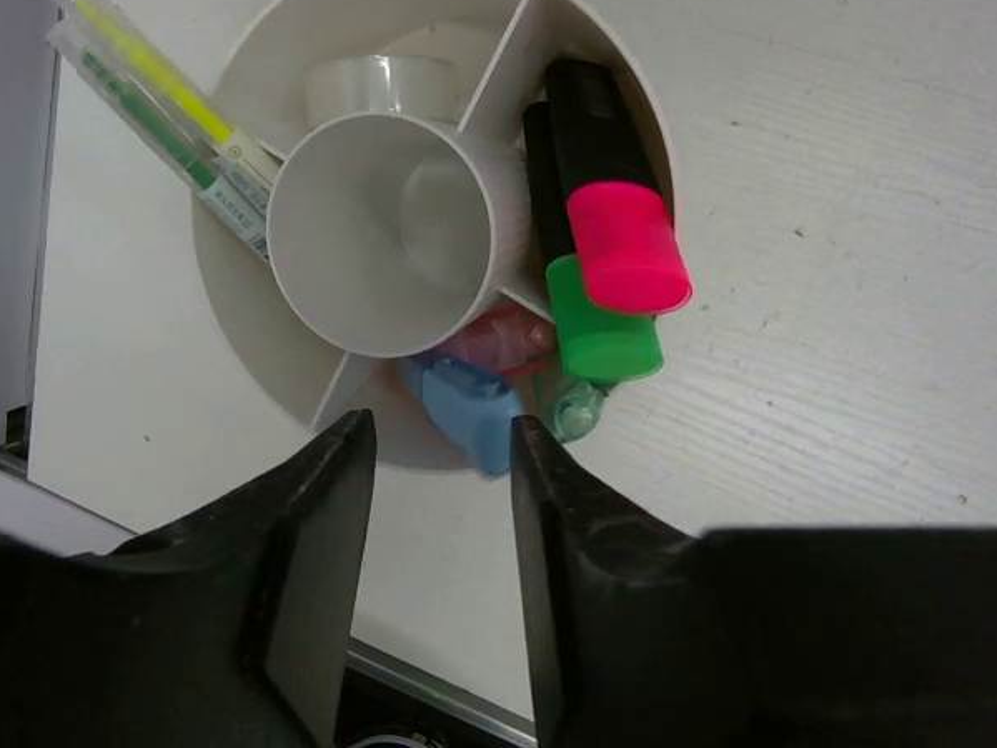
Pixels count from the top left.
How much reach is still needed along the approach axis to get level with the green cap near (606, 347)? 25 mm
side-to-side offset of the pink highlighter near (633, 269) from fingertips 46 mm right
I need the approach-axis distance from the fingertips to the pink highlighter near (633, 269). 33 mm
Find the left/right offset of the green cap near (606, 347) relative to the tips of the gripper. 41 mm right
